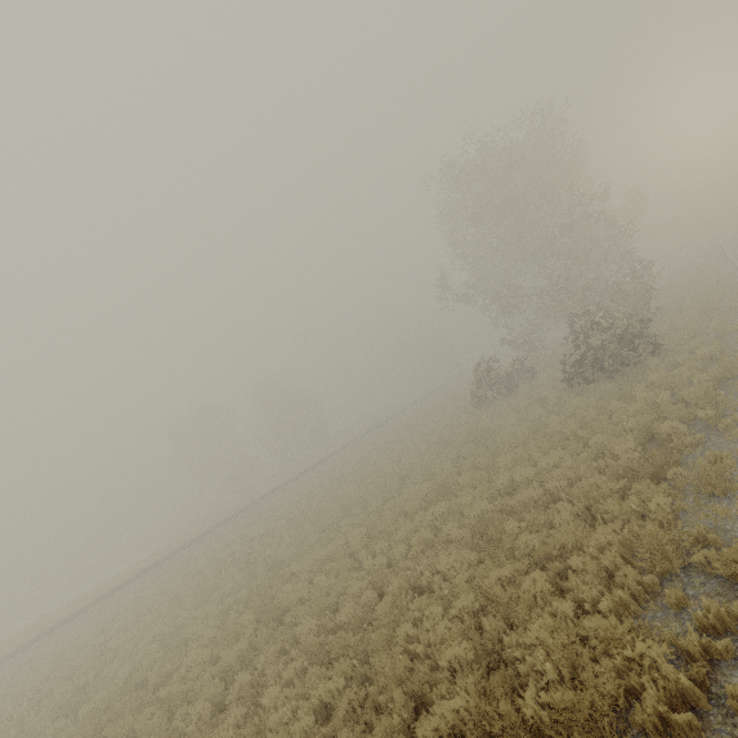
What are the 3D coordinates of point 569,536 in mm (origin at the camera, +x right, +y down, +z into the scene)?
(3940, 3289, 8015)

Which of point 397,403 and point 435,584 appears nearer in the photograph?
point 435,584

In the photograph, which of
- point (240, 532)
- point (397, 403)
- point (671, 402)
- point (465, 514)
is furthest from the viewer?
point (397, 403)

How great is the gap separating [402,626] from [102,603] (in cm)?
2770

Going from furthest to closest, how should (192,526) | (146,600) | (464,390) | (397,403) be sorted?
(397,403) > (192,526) > (464,390) > (146,600)

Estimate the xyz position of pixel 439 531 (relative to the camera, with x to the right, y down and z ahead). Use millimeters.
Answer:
(2215, 5068, 12788)

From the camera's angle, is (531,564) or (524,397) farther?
(524,397)

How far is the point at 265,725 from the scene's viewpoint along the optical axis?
719cm

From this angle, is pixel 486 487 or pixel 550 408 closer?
pixel 486 487

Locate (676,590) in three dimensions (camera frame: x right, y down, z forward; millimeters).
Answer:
(4337, 3126, 5741)

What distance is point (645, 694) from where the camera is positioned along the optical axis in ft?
14.6

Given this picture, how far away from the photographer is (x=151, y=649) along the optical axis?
13966 mm

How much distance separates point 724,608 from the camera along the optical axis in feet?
16.5

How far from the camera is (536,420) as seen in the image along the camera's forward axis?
60.7 feet

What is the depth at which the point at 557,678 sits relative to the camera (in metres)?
5.48

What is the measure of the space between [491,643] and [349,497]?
16559 mm

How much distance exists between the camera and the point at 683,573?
6.22 m

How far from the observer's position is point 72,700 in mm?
12781

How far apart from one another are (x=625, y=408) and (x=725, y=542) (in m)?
7.47
